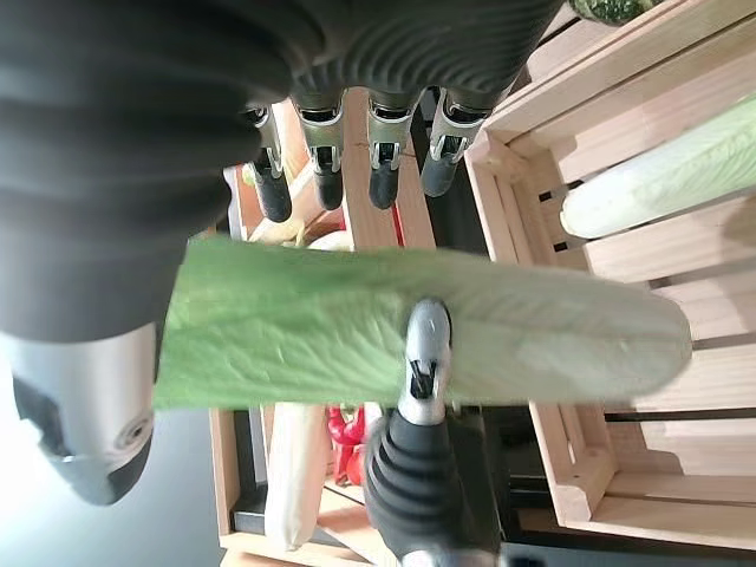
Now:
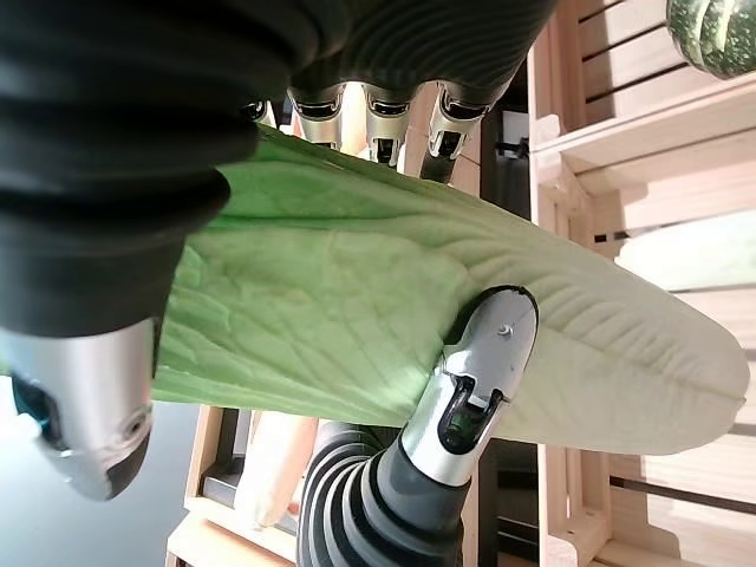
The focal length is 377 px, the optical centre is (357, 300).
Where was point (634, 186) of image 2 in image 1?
[563, 141]
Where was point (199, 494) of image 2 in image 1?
[231, 530]
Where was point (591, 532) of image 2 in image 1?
[596, 471]
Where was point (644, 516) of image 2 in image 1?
[642, 443]
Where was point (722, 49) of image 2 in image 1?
[605, 1]
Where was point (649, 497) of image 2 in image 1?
[641, 425]
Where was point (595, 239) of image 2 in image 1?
[540, 198]
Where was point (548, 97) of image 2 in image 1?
hidden
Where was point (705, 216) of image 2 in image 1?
[632, 155]
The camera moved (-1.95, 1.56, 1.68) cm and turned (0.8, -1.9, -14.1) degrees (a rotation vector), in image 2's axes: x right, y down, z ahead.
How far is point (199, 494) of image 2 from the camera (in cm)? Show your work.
Match in image 1: (231, 530)
Lens distortion: small
Corrected for the turn = (231, 530) rotated by (-0.8, 1.9, 14.1) degrees = (191, 498)
Shift in x = 191 - 199 = -8 px, too small to triangulate
Estimated depth ~ 68.2 cm
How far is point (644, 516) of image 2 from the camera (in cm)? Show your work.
Match in image 1: (642, 443)
Lens distortion: small
Corrected for the turn = (642, 443) rotated by (-0.8, 1.9, 14.1) degrees = (618, 522)
Shift in x = 618 - 644 = -26 px
Pixels from centre = 618 - 357 = 261 px
Depth = (focal length * move right - pixels from centre * move ahead) / shift = (377 * (-1.95) - 261 * 1.68) / (-26) = (-735.15 - 438.48) / (-26) = -1173.63 / (-26) = 45.1 cm
